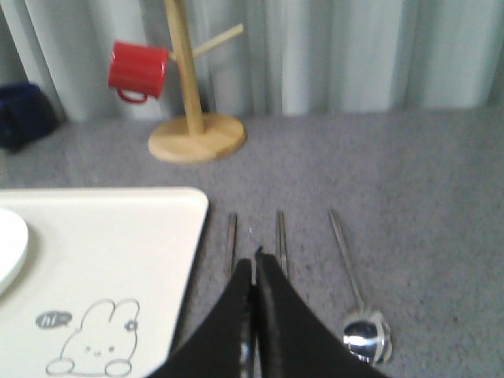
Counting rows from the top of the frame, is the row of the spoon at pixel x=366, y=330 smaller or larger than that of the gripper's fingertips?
Larger
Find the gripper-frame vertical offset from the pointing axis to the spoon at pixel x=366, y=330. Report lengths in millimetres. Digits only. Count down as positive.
+152
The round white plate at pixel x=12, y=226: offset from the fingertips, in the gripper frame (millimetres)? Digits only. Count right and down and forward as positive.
-269, +131, +291
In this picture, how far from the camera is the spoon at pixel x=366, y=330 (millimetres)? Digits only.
313
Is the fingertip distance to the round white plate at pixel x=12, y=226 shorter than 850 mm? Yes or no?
Yes
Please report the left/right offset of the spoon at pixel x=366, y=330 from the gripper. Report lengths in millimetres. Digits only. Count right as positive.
+90
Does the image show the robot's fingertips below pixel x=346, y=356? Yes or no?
No
